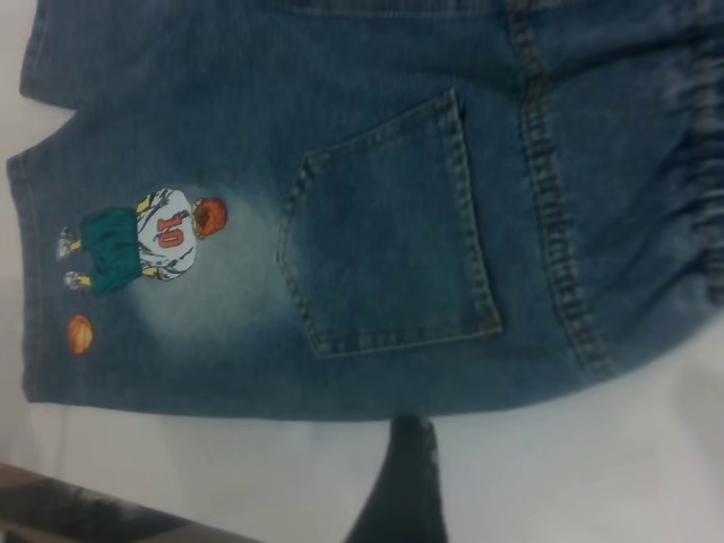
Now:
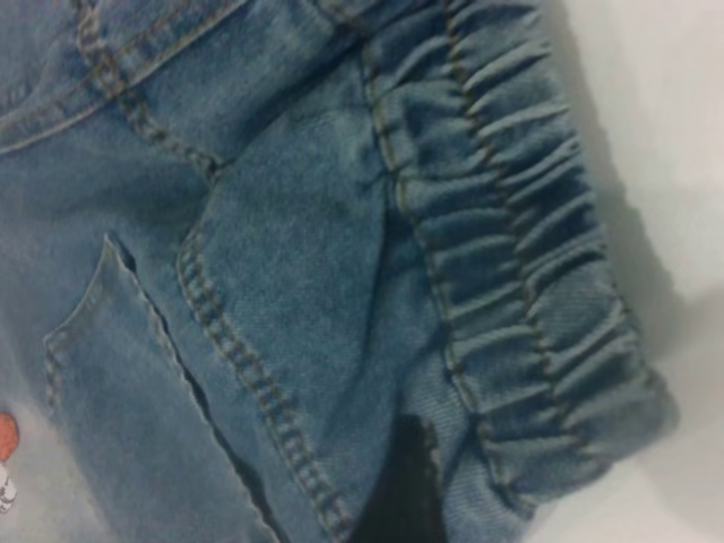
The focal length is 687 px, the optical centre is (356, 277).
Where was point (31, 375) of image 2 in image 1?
[277, 175]
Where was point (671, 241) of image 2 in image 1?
out of view
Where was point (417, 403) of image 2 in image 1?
[656, 236]
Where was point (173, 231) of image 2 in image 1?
[503, 99]
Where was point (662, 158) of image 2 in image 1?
out of view
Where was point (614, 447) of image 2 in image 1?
out of view
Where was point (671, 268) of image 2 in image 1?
out of view
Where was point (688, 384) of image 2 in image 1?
out of view
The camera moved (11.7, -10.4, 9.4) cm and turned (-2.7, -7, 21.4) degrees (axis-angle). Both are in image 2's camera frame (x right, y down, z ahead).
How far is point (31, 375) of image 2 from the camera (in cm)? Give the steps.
In image 1: (277, 175)
Lens distortion: small
Corrected for the turn = (277, 175) rotated by (2.7, 7, -21.4) degrees = (322, 164)
Disparity in x = 322 - 31 = 291 px
Pixels from centre = 322 - 356 = -34 px
Depth = (focal length × move right - pixels from centre × move ahead) / disparity = (687 × 11.7 - (-34) × 9.4) / 291 = (8037.9 - (-319.6)) / 291 = 8357.5 / 291 = 28.7 cm
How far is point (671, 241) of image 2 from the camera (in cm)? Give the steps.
In image 1: out of view, so can't triangulate
Estimated depth ≈ 13.0 cm
